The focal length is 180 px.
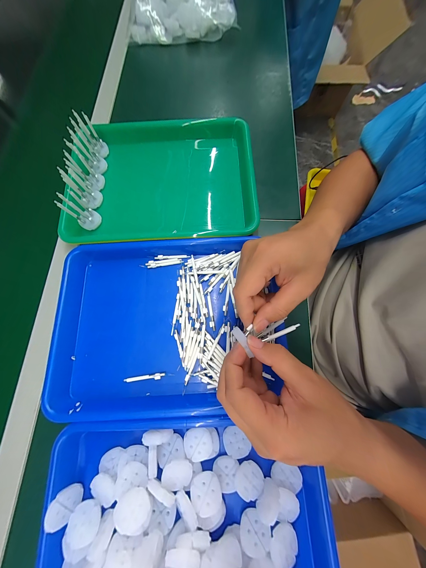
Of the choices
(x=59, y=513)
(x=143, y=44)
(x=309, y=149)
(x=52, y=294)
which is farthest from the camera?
(x=309, y=149)

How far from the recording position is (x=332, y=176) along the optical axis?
1.000 feet

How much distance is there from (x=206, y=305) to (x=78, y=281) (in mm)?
213

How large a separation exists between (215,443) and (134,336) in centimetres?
18.7

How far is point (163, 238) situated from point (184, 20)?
1.669ft

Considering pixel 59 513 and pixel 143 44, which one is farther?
pixel 143 44

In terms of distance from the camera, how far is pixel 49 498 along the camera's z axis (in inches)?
8.37

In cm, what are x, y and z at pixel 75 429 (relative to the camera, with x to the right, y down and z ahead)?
(-17.7, 18.6, 23.1)

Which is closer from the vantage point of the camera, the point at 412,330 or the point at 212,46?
the point at 412,330

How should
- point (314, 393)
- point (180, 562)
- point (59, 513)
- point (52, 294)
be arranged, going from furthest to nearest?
point (52, 294)
point (59, 513)
point (180, 562)
point (314, 393)

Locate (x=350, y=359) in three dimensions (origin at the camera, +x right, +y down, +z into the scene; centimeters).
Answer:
(21.8, 12.1, 28.6)

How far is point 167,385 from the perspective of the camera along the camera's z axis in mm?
267

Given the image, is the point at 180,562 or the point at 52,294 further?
the point at 52,294

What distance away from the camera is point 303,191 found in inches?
27.83

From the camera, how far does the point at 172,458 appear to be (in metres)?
0.23

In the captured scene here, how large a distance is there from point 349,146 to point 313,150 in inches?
9.95

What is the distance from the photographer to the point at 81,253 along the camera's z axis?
0.28 m

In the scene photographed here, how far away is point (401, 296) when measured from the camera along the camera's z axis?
0.22 m

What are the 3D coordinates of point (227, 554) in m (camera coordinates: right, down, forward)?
(0.016, 0.302, 0.201)

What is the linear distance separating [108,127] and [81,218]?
188mm

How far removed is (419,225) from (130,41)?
27.07 inches

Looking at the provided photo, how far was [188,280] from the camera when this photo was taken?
293 mm

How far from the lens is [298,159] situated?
123.9cm
